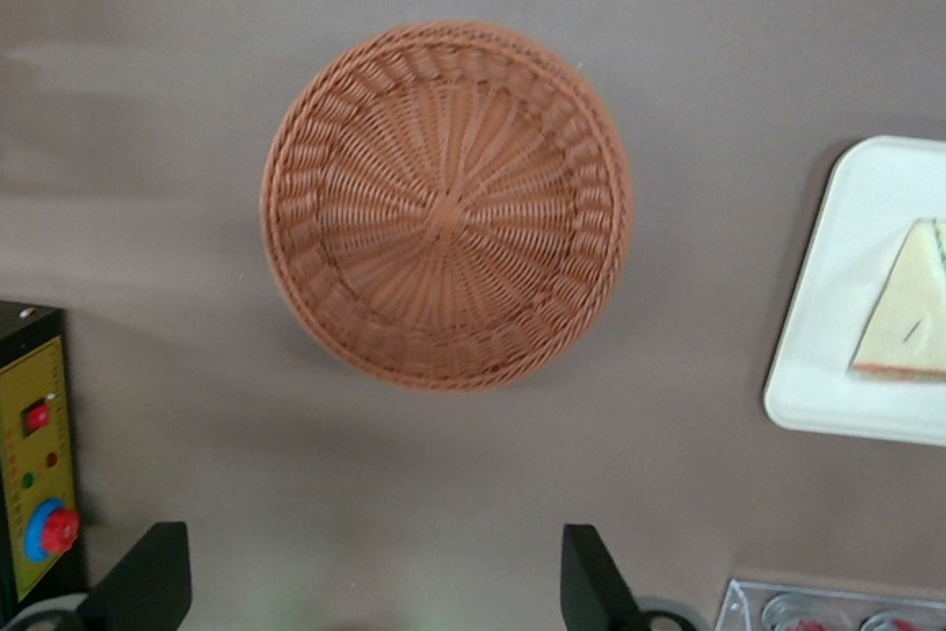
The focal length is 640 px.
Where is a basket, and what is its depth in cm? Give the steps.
Location: (446, 203)
Opposite edges: (262, 205), (631, 205)
Span in the image = 631 - 262 = 369 px
True span ≈ 28.8 cm
Distance = focal length * true span / span in the image = 640 * 28.8 / 369 = 50.0 cm
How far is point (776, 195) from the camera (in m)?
0.535
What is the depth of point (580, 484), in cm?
63.9
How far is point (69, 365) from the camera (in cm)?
62.1
